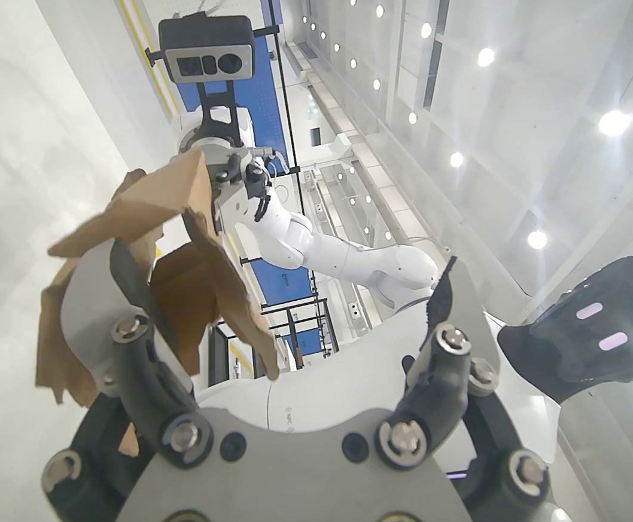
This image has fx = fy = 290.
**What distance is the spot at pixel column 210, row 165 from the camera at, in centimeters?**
Approximately 22.1 centimeters.

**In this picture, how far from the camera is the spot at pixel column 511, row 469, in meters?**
Somewhere near 0.062 meters.

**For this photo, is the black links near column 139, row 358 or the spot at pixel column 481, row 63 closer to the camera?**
Pretty sure it's the black links near column 139, row 358.

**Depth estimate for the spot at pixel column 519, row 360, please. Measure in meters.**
Depth: 0.456 meters.

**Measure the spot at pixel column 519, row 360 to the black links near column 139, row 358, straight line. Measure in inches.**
Approximately 21.4 inches.

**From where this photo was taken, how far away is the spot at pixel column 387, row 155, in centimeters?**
Roughly 606.9 centimeters from the viewpoint.

